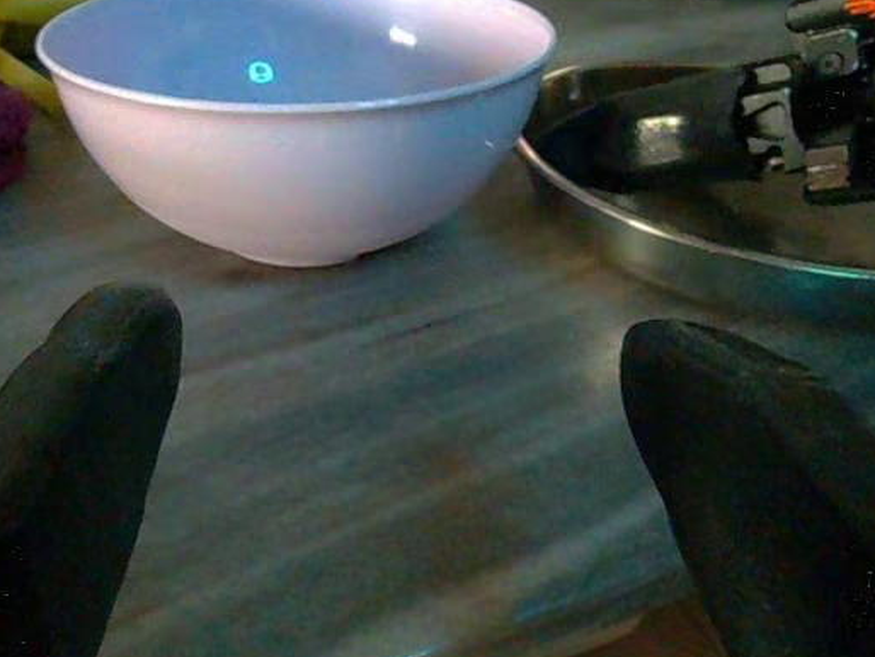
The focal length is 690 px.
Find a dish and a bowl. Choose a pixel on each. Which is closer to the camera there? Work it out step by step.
Dish: pixel (690, 244), depth ≈ 17.1 cm
Bowl: pixel (291, 111), depth ≈ 13.1 cm
Depths: 13.1 < 17.1
Answer: bowl
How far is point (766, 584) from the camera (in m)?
0.069
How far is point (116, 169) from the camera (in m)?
0.158
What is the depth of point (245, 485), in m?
0.135
